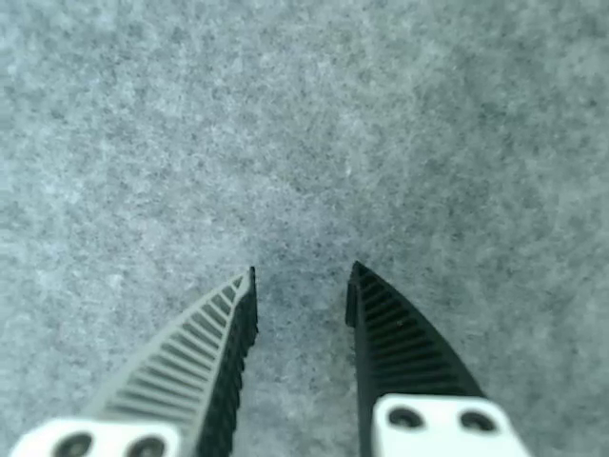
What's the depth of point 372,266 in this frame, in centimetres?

It's 12.5 centimetres away.

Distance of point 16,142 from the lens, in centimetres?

Point 16,142 sits about 11.4 centimetres away.

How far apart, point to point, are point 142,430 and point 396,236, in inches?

It's about 3.2 inches.

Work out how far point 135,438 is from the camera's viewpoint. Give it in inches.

I'd estimate 2.7 inches.

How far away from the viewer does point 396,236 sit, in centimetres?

The camera is 12.4 centimetres from point 396,236.

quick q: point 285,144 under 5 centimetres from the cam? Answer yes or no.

no

